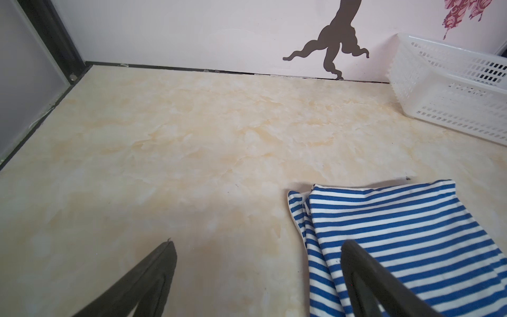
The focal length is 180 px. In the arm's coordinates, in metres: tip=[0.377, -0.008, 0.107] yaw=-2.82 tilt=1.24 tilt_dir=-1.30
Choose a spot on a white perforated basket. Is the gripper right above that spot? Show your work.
White perforated basket: at (447, 82)
Where the gripper would land: (240, 289)
Offset right in the image ≈ 0.353 m
Offset up in the image ≈ 0.272 m
Image right, in the arm's axes = (cos(yaw), sin(yaw)) = (cos(-2.82), sin(-2.82)) = (-0.949, -0.316)
Image up, in the arm's axes = (-sin(yaw), cos(yaw)) = (0.316, -0.949)
Move = offset right · image right + offset up · image up = 0.353 · (-0.949, -0.316) + 0.272 · (0.316, -0.949) = (-0.249, -0.370) m
Target = tip + move = (0.377, -0.008) + (-0.249, -0.370) = (0.128, -0.378) m
Distance to move = √((-0.249)² + (-0.370)²) = 0.446 m
Lined up (within 0.02 m)? 0.446 ≥ 0.02, so no
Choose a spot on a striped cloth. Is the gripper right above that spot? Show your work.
Striped cloth: at (412, 225)
Where the gripper would land: (240, 289)
Offset right in the image ≈ 0.204 m
Offset up in the image ≈ 0.059 m
Image right, in the arm's axes = (cos(yaw), sin(yaw)) = (cos(-2.82), sin(-2.82)) = (-0.949, -0.316)
Image up, in the arm's axes = (-sin(yaw), cos(yaw)) = (0.316, -0.949)
Move = offset right · image right + offset up · image up = 0.204 · (-0.949, -0.316) + 0.059 · (0.316, -0.949) = (-0.175, -0.120) m
Target = tip + move = (0.377, -0.008) + (-0.175, -0.120) = (0.202, -0.128) m
Distance to move = √((-0.175)² + (-0.120)²) = 0.212 m
Lined up (within 0.02 m)? 0.212 ≥ 0.02, so no
